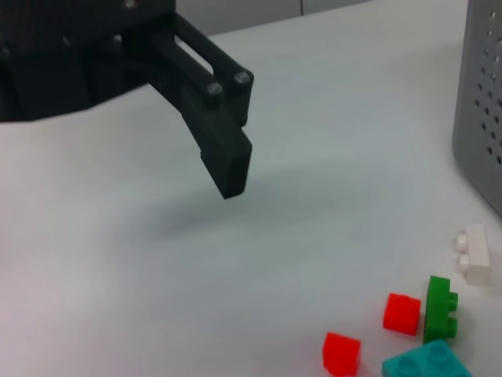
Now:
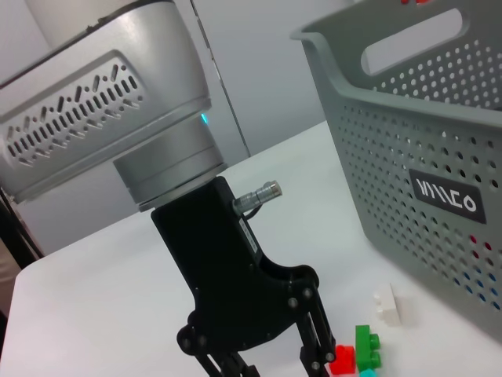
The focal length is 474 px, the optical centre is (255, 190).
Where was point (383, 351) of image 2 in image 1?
[456, 315]
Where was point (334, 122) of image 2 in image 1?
out of view
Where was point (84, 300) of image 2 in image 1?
[77, 139]
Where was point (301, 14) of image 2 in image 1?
out of view
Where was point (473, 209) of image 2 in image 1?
out of view
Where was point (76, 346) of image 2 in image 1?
[58, 193]
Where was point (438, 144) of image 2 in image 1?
out of view
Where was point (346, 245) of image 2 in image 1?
[419, 160]
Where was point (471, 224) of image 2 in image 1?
out of view
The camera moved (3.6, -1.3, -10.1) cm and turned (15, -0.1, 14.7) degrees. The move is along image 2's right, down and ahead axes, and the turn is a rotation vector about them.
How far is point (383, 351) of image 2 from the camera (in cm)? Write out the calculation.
Match in image 1: (456, 315)
Lens distortion: small
Corrected for the turn = (456, 315) rotated by (-15, 0.1, -14.7) degrees = (521, 396)
Parallax in x = 521 − 383 = 138 px
Pixels from centre = 521 − 255 = 266 px
Depth = (focal length × move right − pixels from centre × move ahead) / parallax = (474 × 3.6 − 266 × (-10.1)) / 138 = (1706.4 − (-2686.6)) / 138 = 4393 / 138 = 31.8 cm
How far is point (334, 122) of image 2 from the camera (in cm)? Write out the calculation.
Match in image 1: out of view, so can't triangulate
Depth ≈ 36.3 cm
